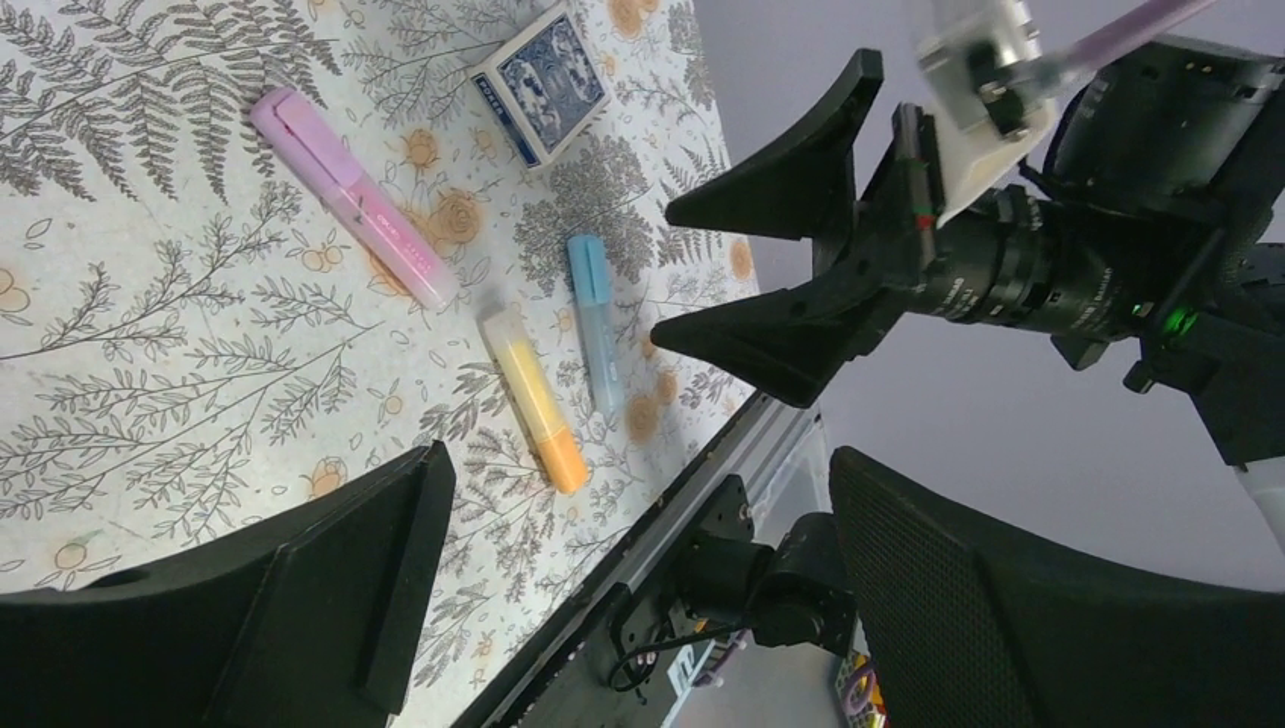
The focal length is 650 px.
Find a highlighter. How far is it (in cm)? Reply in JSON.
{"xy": [287, 120], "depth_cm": 26.6}
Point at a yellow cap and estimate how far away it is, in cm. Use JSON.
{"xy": [559, 454], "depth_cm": 39.3}
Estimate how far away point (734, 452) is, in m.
0.592
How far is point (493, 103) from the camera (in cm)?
36.7
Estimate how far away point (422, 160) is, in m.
0.338
